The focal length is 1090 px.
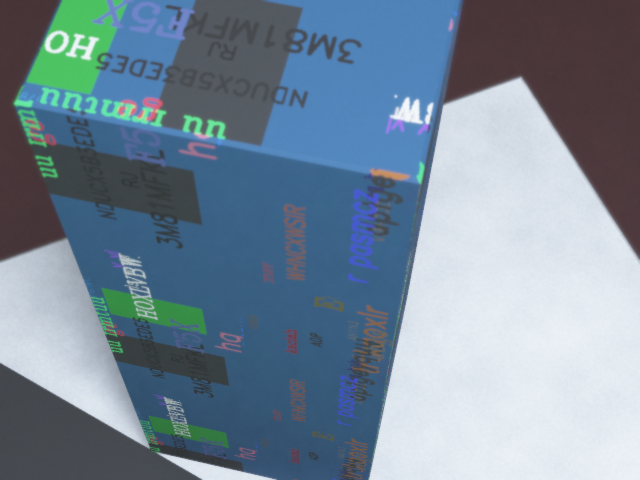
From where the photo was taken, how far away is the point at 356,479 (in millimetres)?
342

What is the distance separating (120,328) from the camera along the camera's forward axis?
0.276 metres

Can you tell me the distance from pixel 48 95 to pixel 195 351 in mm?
102

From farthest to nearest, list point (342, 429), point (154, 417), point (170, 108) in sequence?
point (154, 417) → point (342, 429) → point (170, 108)

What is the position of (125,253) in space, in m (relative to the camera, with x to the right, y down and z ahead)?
(-0.042, 0.003, 0.237)

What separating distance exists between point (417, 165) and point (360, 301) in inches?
2.03

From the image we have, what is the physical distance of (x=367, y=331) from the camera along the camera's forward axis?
9.60 inches

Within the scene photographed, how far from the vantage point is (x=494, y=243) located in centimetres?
41.0

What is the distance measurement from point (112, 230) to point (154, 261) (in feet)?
0.043

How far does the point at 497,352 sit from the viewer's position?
38.8 cm

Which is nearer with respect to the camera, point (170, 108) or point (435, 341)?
point (170, 108)

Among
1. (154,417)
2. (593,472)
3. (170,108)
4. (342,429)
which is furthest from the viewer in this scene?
(593,472)

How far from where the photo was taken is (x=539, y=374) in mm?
385

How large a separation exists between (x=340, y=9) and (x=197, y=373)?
0.123 meters

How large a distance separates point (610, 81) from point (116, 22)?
1299 mm

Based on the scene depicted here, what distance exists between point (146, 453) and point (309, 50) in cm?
20.6

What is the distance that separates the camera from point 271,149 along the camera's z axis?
18.9 cm

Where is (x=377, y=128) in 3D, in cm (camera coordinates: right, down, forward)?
(1.0, -2.0, 19.1)

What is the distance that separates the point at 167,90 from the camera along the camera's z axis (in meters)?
0.195

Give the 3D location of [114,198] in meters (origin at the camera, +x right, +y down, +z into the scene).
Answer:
(-0.041, -0.008, 0.216)

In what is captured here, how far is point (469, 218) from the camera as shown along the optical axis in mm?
415

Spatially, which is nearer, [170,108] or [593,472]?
[170,108]

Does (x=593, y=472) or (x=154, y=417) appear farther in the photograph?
(x=593, y=472)
